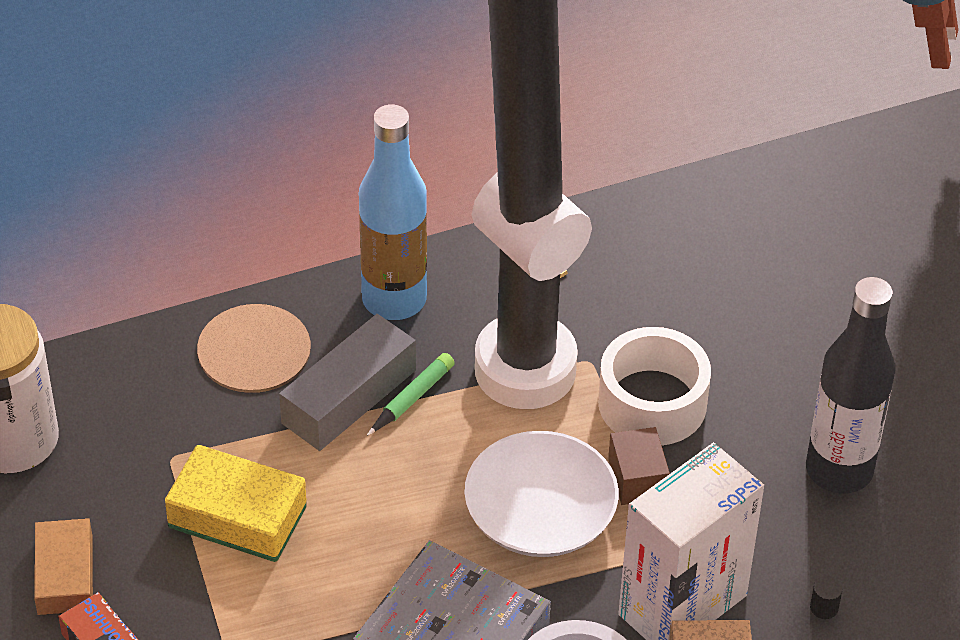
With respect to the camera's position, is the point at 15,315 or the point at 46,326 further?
the point at 46,326

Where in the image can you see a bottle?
(393,222)

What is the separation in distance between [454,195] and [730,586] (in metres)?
1.604

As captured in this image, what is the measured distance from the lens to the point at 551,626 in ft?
6.888

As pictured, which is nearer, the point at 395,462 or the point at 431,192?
the point at 395,462

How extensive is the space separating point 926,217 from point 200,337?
0.699 m

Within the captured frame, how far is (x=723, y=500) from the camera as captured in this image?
2052 millimetres

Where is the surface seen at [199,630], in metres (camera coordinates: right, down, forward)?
(-0.233, 0.257, 2.150)

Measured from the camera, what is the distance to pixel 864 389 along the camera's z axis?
2147mm

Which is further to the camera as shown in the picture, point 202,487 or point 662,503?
point 202,487

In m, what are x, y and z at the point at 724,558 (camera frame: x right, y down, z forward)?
(0.198, 0.193, 2.097)

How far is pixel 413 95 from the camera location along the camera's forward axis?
380.9cm

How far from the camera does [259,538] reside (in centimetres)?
217.5

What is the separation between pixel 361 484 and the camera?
2.250m

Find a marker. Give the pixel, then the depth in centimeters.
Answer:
(413, 391), 230.1 centimeters

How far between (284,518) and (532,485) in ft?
0.728

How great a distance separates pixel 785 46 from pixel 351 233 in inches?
29.48

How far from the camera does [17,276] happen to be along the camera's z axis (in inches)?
140.31

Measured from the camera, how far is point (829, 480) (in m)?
2.244
